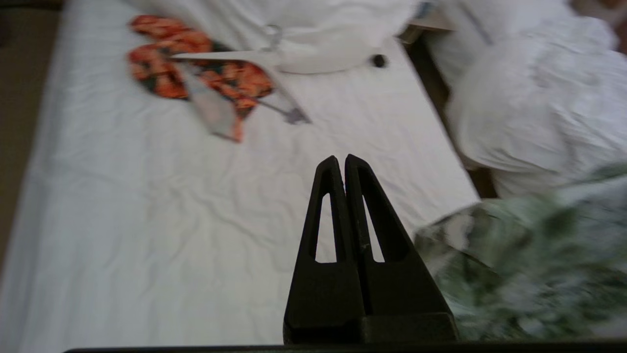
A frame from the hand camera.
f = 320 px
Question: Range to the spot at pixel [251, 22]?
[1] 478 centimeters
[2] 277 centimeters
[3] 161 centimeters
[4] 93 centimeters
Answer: 4

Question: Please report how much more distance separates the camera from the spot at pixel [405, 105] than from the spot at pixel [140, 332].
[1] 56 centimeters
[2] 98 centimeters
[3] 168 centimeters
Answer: 1

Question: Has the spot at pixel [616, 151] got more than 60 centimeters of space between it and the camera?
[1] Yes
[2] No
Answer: 1

